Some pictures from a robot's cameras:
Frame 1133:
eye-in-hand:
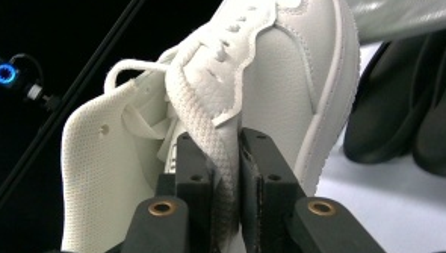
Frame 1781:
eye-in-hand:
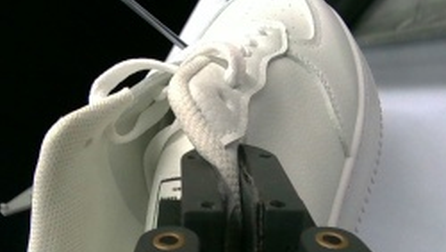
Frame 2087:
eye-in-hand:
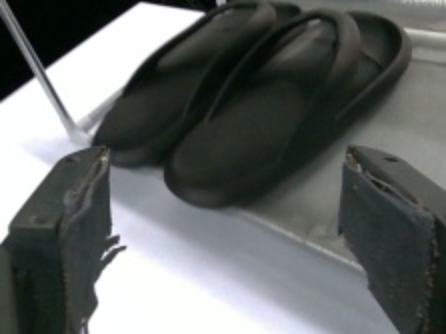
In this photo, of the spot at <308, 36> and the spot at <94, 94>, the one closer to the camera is the spot at <308, 36>.
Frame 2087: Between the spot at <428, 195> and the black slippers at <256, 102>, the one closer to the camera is the spot at <428, 195>.
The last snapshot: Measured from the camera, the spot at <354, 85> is 0.36 m away.
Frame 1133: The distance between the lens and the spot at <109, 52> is 1.09 m.
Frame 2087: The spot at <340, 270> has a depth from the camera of 0.29 m.
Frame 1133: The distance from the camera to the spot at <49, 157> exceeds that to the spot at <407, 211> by 0.68 m.
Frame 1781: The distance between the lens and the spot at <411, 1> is 0.33 m.
